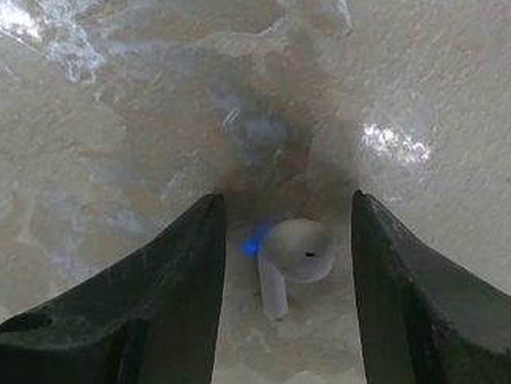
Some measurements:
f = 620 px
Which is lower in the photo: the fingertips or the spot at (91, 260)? In the photo, the spot at (91, 260) appears lower than the fingertips.
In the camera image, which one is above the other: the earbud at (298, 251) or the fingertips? The fingertips appear above the earbud at (298, 251) in the camera image.
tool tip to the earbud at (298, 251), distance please From the end effector fingertips to the earbud at (298, 251) it is 0.013 m.
